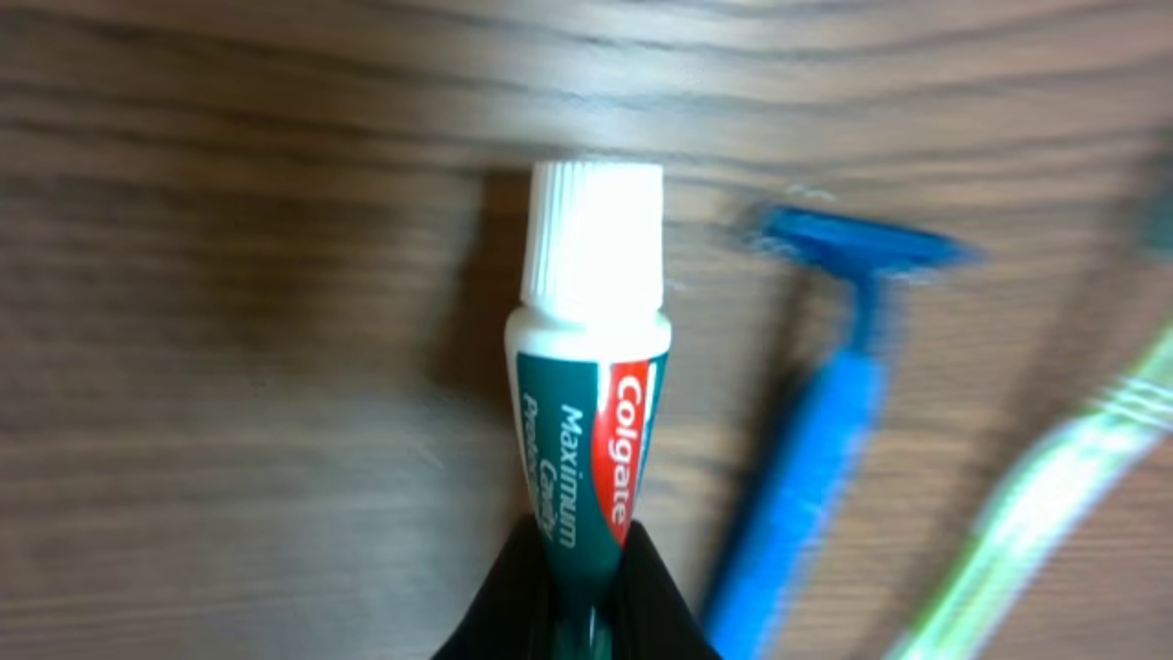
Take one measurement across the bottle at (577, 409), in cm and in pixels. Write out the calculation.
Physical size ≈ 1.7 cm
Endpoints: (514, 409), (655, 409)
Apparent size = 655 − 514 = 141 px
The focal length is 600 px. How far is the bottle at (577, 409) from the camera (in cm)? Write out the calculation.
Depth = focal length × physical size ÷ apparent size = 600 × 1.7 ÷ 141 = 7.2 cm
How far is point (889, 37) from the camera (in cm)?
10.4
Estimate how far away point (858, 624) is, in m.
0.16
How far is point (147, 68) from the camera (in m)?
0.08
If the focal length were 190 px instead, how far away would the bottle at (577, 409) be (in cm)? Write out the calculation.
Depth = focal length × physical size ÷ apparent size = 190 × 1.7 ÷ 141 = 2.3 cm
